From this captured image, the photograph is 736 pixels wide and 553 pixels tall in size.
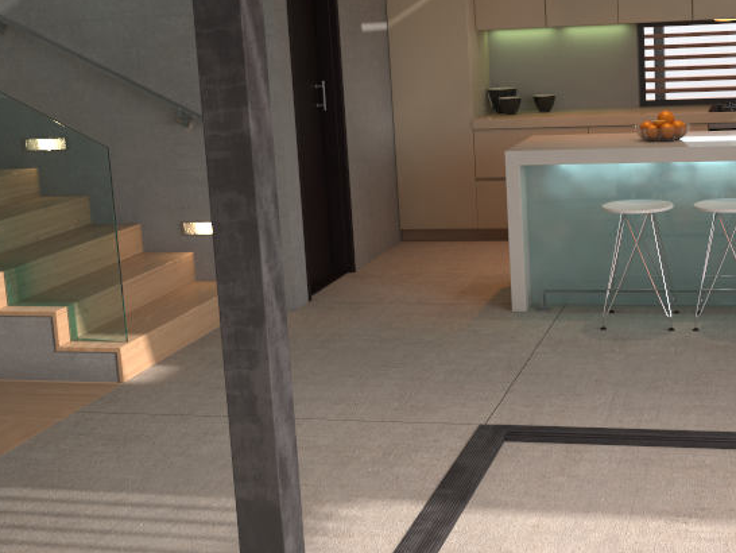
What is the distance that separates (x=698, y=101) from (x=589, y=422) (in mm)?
4652

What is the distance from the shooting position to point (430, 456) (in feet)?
14.9

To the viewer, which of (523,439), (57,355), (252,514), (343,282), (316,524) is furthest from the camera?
(343,282)

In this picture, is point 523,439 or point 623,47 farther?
point 623,47

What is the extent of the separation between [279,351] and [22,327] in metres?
3.30

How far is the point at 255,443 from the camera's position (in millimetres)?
2984

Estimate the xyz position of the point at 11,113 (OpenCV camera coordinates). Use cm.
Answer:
(-168, -78, 581)

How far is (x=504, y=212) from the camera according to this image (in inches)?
339

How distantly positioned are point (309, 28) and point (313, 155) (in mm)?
802

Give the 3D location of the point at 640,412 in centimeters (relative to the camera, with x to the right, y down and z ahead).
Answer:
(112, 56, 483)

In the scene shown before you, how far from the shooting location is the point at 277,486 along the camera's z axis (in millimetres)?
2990

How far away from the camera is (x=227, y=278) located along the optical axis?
2911 mm

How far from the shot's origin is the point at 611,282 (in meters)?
6.23

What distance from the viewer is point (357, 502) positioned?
13.7 ft

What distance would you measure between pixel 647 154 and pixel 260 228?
3786 millimetres

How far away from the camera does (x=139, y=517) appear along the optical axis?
4224 mm

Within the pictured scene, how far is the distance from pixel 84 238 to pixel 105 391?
0.74 meters

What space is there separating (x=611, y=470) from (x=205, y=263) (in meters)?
3.48

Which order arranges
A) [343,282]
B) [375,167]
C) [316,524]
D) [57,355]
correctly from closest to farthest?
1. [316,524]
2. [57,355]
3. [343,282]
4. [375,167]

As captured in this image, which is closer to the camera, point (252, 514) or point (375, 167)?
point (252, 514)

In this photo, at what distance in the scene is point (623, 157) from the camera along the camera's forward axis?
20.4ft

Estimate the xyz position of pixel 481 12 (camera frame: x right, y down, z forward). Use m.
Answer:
(0.83, -1.92, 8.58)

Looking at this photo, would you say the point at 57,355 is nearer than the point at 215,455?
No
